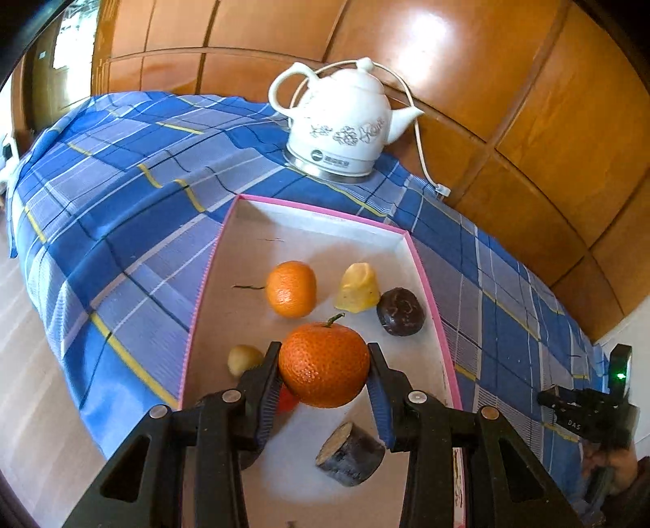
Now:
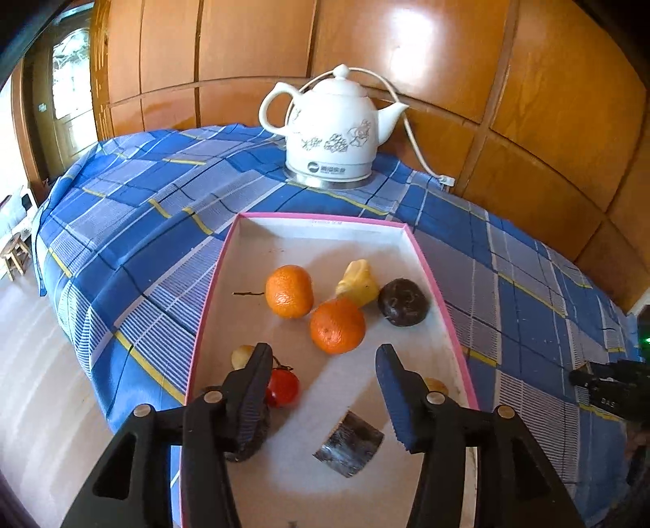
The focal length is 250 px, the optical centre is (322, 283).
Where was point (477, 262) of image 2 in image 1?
[465, 276]
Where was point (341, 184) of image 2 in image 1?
[341, 177]
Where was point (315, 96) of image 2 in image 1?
[333, 84]
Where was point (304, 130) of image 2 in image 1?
[315, 116]
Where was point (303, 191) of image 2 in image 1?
[303, 179]
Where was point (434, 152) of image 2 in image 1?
[435, 161]
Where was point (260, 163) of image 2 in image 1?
[260, 142]
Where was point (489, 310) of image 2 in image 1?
[473, 326]
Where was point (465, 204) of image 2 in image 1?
[457, 216]
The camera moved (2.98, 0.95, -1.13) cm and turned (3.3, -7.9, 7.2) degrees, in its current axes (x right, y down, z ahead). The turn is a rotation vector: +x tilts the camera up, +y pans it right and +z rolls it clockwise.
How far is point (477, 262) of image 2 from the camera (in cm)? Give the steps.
In image 1: (465, 276)
Lens distortion: too large to triangulate
Depth by eye ≈ 30.0 cm
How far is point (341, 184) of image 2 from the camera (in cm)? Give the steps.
In image 1: (341, 177)
Lens distortion: too large to triangulate
Depth by eye ≈ 36.8 cm
